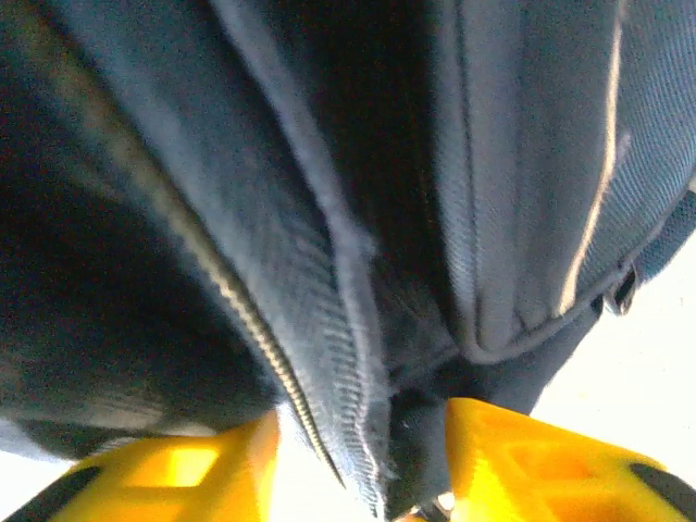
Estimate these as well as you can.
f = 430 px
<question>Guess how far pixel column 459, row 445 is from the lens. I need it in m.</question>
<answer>0.077</answer>
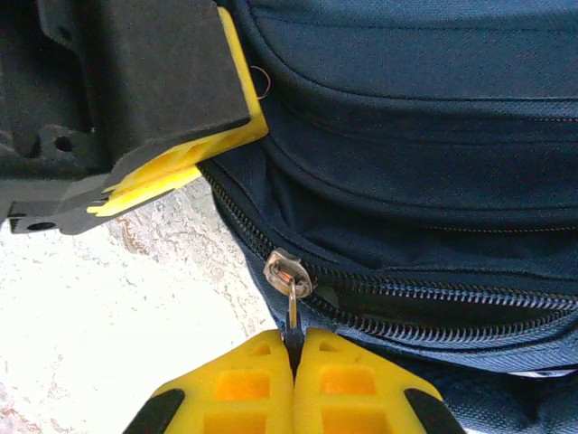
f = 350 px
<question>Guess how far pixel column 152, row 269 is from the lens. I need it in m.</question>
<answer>0.173</answer>
